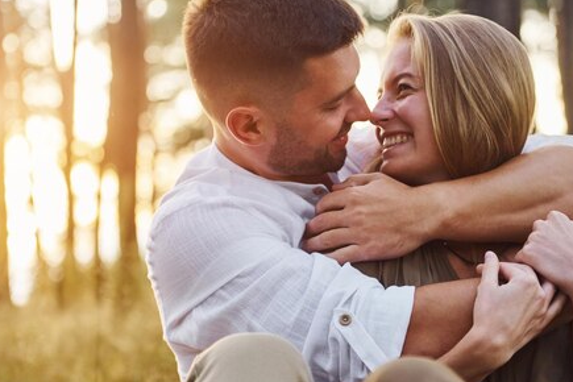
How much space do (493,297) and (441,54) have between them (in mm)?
681

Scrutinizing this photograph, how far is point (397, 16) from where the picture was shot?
295cm

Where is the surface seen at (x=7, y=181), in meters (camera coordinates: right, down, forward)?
(-4.04, -0.14, 15.45)

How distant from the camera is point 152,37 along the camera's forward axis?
70.5 feet

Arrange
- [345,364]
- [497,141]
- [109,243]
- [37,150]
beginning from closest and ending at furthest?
1. [345,364]
2. [497,141]
3. [109,243]
4. [37,150]

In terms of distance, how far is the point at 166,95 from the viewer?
23.0 m

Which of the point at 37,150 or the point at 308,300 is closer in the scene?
the point at 308,300

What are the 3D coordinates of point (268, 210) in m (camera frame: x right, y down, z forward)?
(-0.04, 0.05, 2.58)

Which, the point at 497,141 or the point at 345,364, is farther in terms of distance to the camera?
the point at 497,141

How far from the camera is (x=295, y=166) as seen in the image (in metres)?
2.79

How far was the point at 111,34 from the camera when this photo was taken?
16.2 meters

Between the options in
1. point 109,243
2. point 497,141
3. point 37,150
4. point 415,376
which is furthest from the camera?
point 37,150

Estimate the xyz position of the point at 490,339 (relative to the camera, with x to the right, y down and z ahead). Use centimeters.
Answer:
(43, 31, 220)

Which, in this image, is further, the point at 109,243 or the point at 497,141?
the point at 109,243

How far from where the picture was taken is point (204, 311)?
7.93ft

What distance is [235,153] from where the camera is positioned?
2794 millimetres

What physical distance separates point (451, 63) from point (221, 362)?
105 cm

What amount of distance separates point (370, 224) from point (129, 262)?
23.6 ft

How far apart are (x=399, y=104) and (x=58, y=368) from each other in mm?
4284

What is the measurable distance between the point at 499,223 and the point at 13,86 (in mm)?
18153

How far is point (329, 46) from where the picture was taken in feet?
8.98

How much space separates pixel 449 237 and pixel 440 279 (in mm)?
107

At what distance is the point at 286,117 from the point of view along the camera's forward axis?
2799 mm
